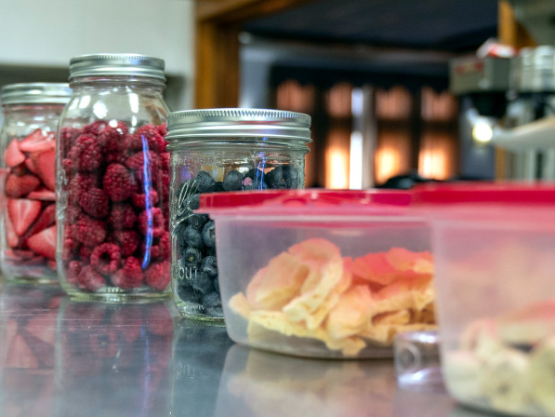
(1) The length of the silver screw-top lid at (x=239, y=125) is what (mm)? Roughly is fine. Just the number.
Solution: 90
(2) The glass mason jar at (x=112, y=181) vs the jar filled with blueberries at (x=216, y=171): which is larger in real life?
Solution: glass mason jar
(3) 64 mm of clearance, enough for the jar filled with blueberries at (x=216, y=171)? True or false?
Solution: false
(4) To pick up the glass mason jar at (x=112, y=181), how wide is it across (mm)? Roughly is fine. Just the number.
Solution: 78
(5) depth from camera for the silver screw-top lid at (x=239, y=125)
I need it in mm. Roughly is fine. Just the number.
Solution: 755
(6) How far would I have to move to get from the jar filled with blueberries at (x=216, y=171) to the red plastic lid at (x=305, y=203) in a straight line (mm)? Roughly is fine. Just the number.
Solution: 162
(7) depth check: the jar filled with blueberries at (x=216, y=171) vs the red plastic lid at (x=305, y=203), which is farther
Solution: jar filled with blueberries
